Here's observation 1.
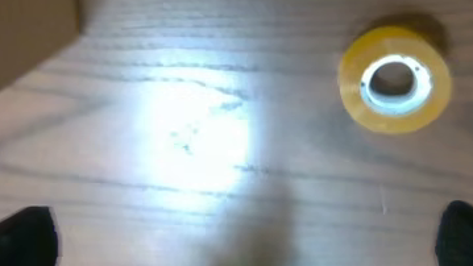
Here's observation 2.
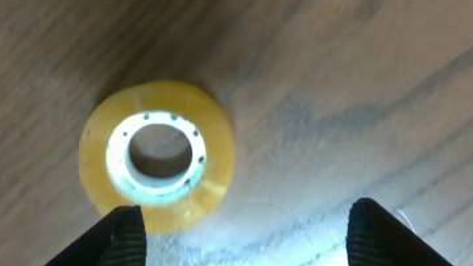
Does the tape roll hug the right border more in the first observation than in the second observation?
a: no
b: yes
b
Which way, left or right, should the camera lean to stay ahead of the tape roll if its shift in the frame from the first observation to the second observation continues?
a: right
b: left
b
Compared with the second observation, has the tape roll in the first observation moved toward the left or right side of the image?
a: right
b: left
a
